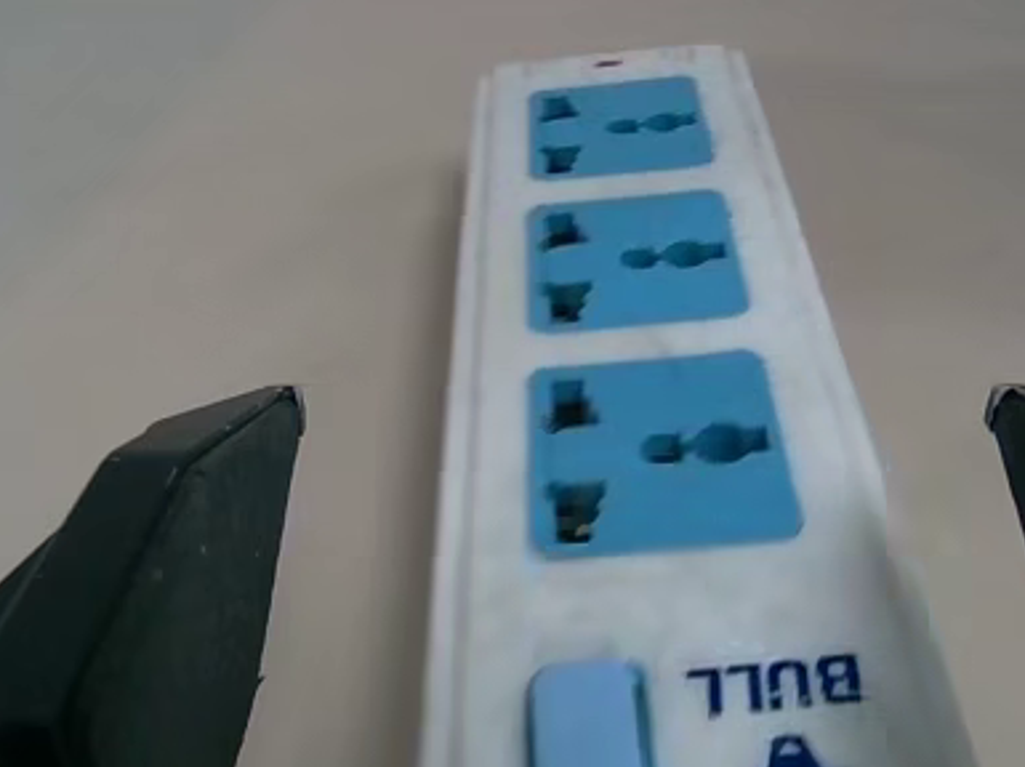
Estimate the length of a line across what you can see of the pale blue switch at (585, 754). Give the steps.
True size ≈ 1.2 cm
Endpoints: (530, 759), (652, 749)
Apparent size = √((652 - 530)² + (759 - 749)²) = 122 px
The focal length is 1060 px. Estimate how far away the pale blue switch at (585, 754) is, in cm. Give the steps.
Distance from the camera = focal length × true size / apparent size = 1060 × 1.2 / 122 = 10.4 cm
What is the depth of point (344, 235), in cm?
23.0
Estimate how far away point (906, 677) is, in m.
0.103
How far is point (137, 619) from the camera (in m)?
0.066
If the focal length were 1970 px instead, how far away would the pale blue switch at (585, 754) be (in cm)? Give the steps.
Distance from the camera = focal length × true size / apparent size = 1970 × 1.2 / 122 = 19.4 cm
